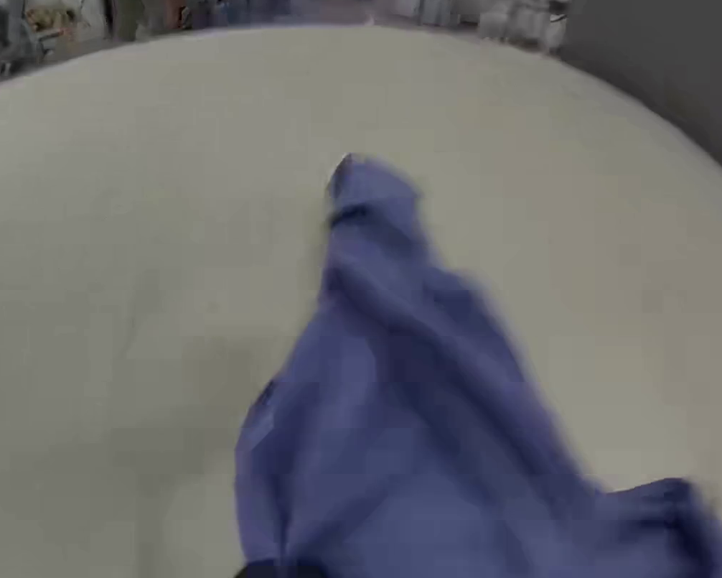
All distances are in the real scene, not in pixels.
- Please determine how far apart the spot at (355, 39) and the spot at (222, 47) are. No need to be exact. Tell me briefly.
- Roughly 0.26 m in a straight line.
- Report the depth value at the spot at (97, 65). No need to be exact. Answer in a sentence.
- The spot at (97, 65) sits about 0.62 m away.
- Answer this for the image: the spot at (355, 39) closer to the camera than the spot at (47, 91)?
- No
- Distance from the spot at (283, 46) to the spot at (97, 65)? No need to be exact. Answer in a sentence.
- I'd say 0.36 m.
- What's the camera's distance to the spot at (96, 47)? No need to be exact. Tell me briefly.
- About 3.89 m from the camera.
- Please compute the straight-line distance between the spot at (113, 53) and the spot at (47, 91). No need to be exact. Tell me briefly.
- About 0.26 m apart.
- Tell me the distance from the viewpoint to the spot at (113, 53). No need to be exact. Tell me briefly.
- 0.71 m from the camera.
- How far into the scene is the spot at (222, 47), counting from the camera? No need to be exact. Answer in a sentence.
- It's 0.65 m away.
